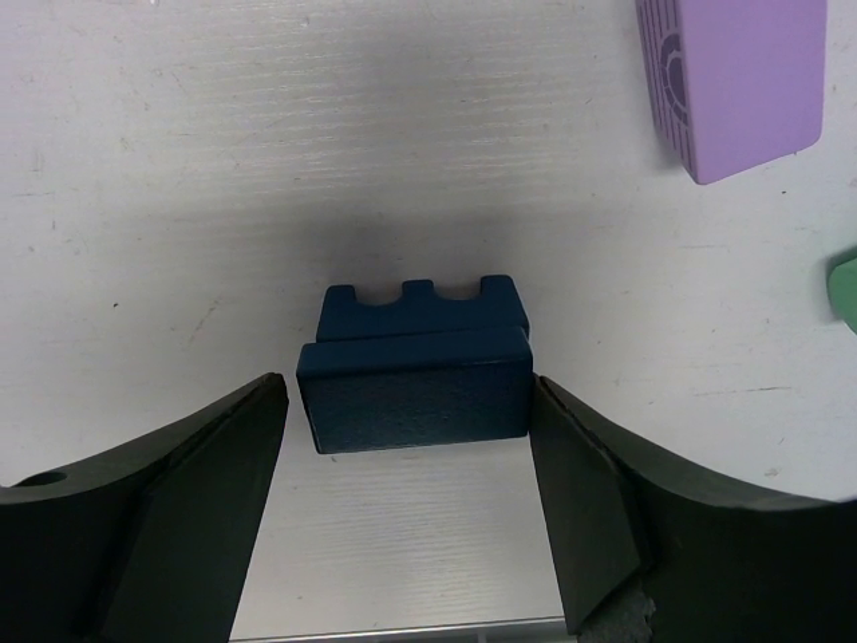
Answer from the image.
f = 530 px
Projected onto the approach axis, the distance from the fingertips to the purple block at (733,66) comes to 3.6 centimeters.
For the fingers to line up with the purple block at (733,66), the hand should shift 7.3 centimeters right.
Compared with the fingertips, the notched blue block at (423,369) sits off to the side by 0.5 centimeters right.
